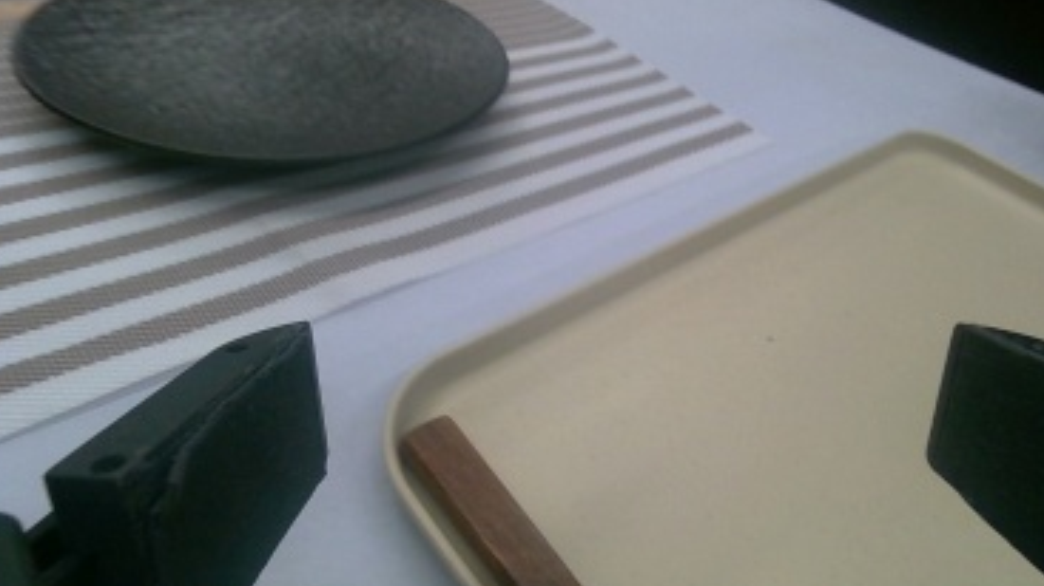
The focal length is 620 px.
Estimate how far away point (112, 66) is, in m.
0.264
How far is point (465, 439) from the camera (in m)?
0.165
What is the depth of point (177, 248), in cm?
21.5
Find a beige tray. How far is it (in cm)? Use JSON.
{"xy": [815, 405], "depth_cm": 21.5}
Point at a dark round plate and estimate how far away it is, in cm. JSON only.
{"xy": [254, 61], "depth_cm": 29.9}
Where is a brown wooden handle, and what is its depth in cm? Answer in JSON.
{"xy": [510, 550], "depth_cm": 14.6}
